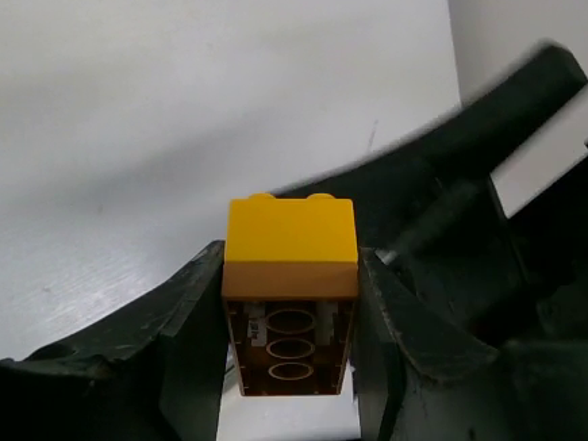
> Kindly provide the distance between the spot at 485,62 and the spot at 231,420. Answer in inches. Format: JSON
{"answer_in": 22.8}
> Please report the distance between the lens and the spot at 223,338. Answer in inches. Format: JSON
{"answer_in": 5.4}
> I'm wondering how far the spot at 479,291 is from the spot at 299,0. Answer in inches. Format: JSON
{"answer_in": 14.6}
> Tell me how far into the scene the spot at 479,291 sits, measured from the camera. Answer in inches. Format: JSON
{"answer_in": 7.3}
